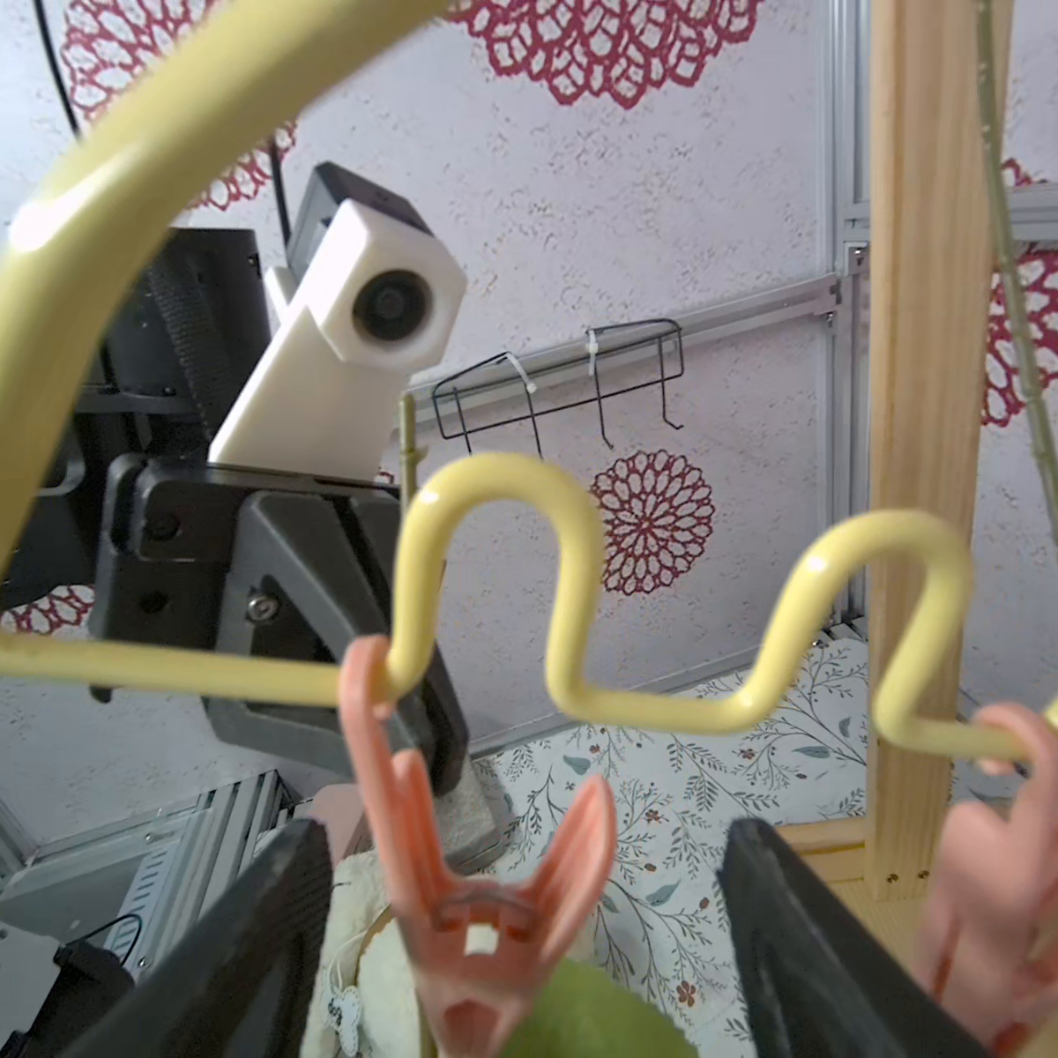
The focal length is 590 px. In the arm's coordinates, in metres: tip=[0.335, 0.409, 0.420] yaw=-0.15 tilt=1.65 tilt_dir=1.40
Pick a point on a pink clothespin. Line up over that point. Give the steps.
Pink clothespin: at (488, 935)
Spot straight below the gripper: (531, 864)
Gap right in the image ≈ -0.008 m
Gap up in the image ≈ -0.005 m
Image right, in the arm's axes = (cos(yaw), sin(yaw)) = (cos(-0.15), sin(-0.15)) = (0.989, -0.149)
Image up, in the arm's axes = (-sin(yaw), cos(yaw)) = (0.149, 0.989)
Move = gap right × image right + gap up × image up = -0.008 × (0.989, -0.149) + (-0.005) × (0.149, 0.989) = (-0.009, -0.004) m
New position = tip + move = (0.335, 0.409) + (-0.009, -0.004) = (0.326, 0.405) m
Distance to move = √((-0.009)² + (-0.004)²) = 0.010 m
Lined up before moving (within 0.02 m)? 0.010 < 0.02, so yes
